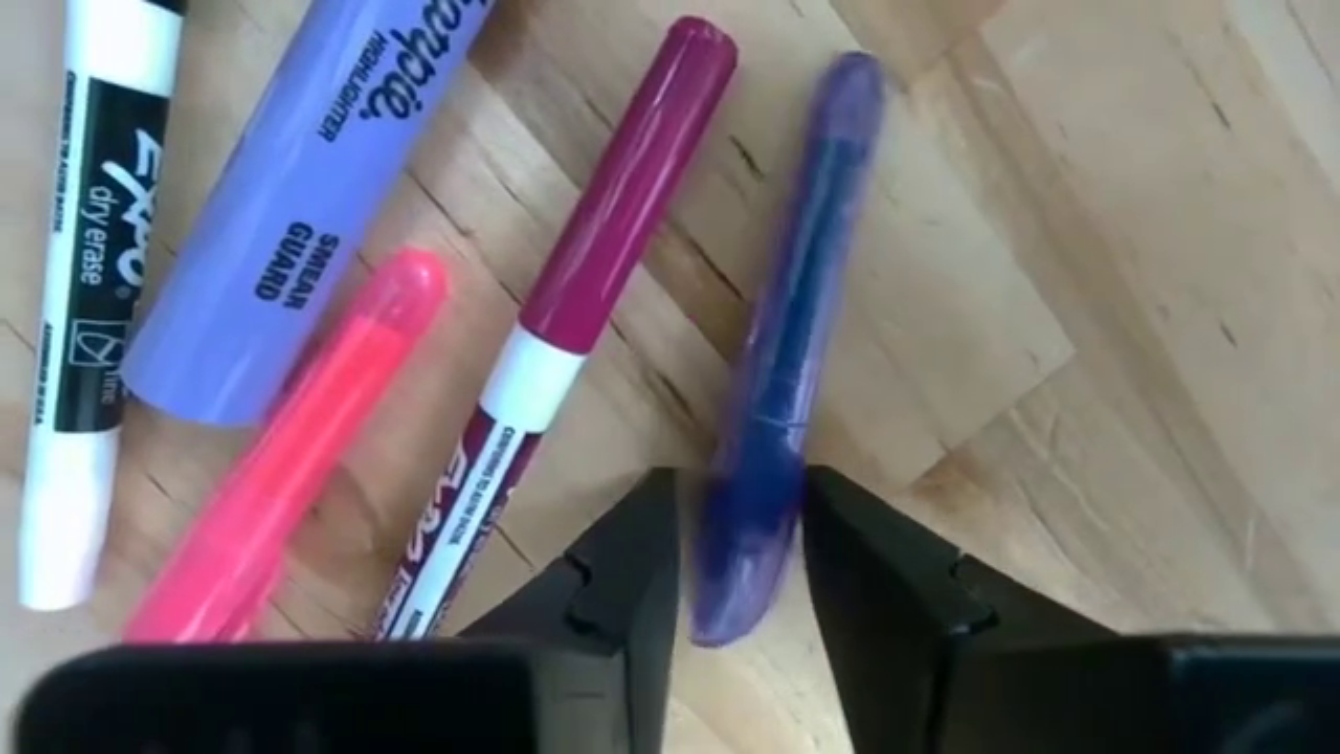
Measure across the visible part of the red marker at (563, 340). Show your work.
True size ≈ 1.0 cm
Opposite edges: (519, 317), (588, 354)
Apparent size = √((588 - 519)² + (354 - 317)²) = 78 px
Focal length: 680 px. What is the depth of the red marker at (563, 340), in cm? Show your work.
Depth = focal length × true size / apparent size = 680 × 1.0 / 78 = 8.7 cm
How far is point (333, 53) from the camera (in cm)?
7.7
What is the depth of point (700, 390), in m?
0.103
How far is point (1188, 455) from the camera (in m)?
0.108
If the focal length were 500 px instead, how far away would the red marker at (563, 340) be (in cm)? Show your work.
Depth = focal length × true size / apparent size = 500 × 1.0 / 78 = 6.4 cm
